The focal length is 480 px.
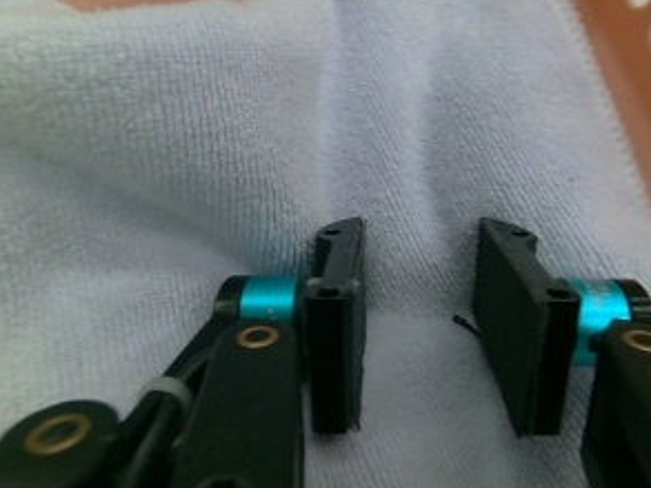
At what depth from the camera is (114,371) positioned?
111mm

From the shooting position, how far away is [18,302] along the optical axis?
0.402ft

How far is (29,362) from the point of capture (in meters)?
0.114

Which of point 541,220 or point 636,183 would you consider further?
point 636,183

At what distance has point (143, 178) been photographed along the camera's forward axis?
10.7 centimetres

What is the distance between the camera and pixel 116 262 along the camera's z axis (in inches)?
5.03

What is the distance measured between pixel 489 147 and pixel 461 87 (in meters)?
0.025

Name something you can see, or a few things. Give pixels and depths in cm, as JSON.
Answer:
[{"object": "towel", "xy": [127, 138], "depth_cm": 10.0}]

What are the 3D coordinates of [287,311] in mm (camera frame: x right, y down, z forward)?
(-6, 12, 84)

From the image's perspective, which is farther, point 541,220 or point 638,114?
point 638,114

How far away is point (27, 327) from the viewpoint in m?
0.120

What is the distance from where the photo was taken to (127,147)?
10.1 centimetres

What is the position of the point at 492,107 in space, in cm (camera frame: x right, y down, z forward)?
(4.9, -4.0, 13.7)

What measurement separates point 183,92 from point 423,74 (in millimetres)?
85

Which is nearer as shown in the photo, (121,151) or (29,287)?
(121,151)

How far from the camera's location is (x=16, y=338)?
118mm

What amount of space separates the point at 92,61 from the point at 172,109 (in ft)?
0.055
